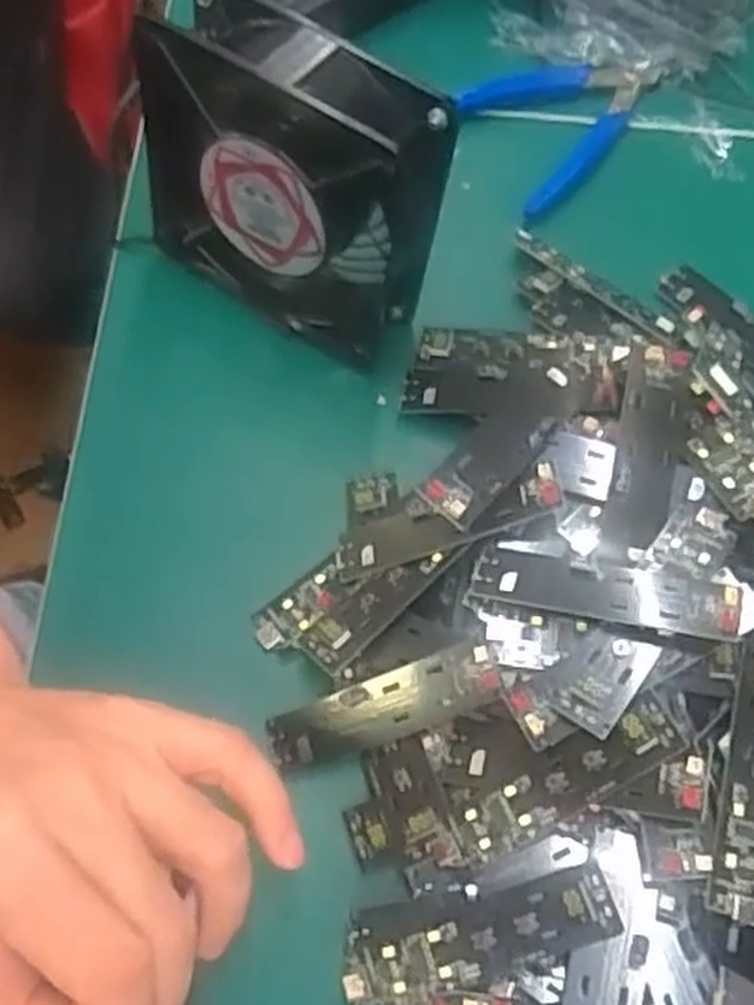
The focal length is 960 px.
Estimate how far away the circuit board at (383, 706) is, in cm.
35.4
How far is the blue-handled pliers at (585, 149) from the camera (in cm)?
49.9
